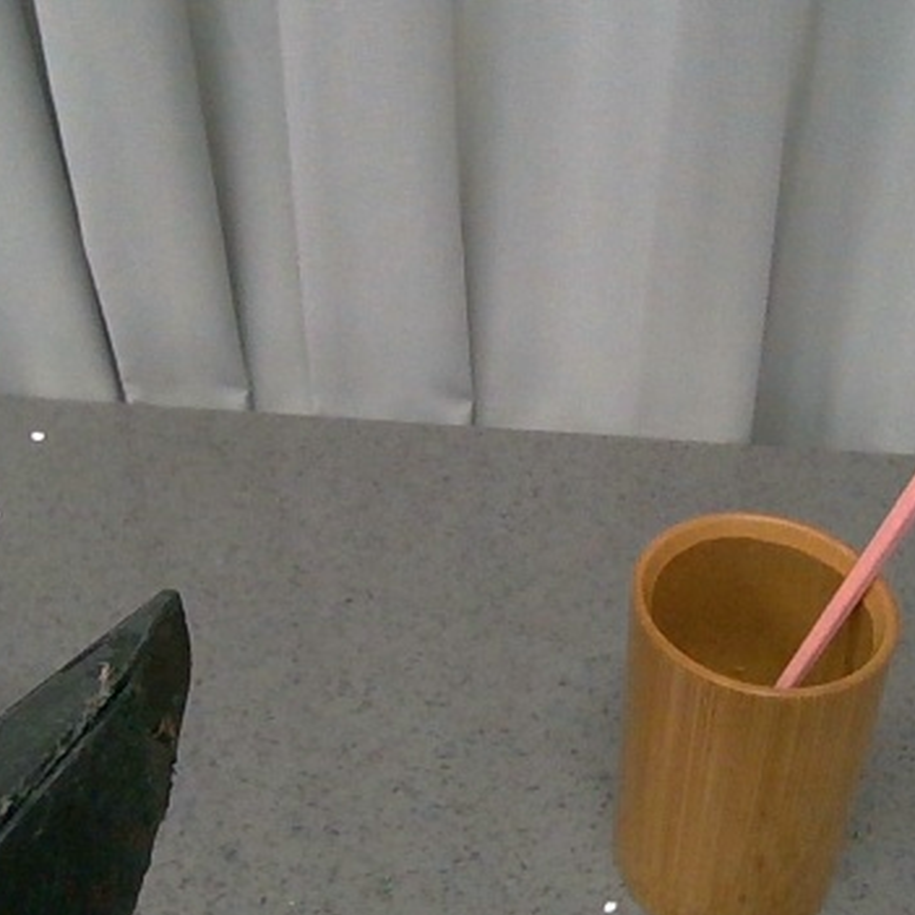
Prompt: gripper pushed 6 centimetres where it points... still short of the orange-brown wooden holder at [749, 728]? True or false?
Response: True

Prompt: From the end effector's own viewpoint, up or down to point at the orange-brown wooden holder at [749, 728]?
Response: Down

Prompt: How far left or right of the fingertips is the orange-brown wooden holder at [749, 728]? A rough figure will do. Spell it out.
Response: Six centimetres to the right

